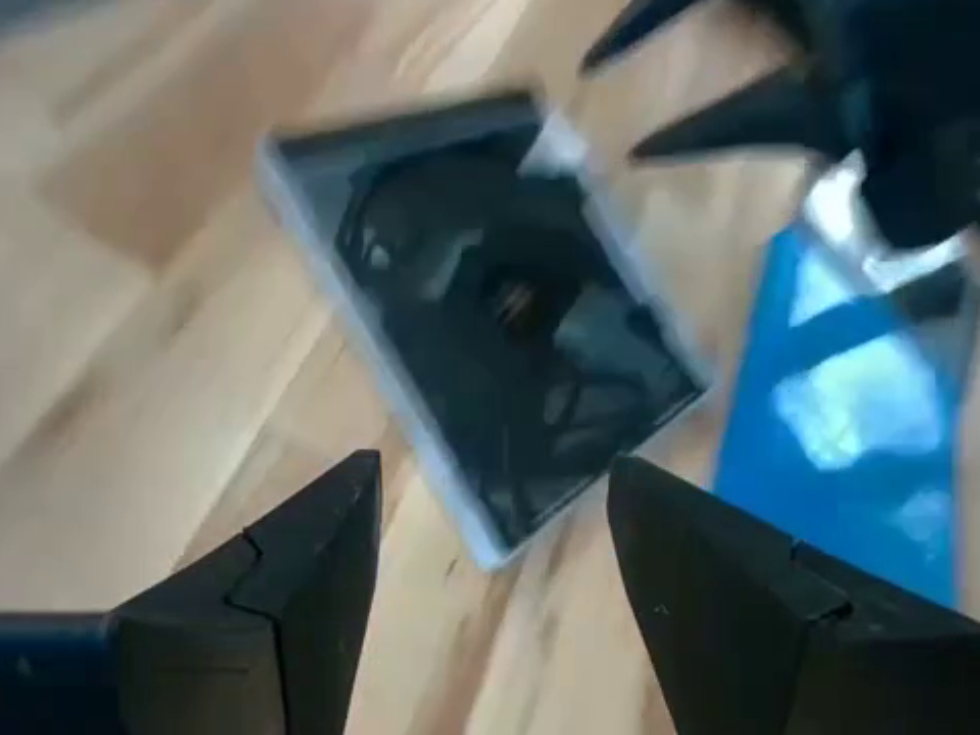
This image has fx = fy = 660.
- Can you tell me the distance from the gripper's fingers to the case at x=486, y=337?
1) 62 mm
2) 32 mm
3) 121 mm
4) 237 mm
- 3) 121 mm
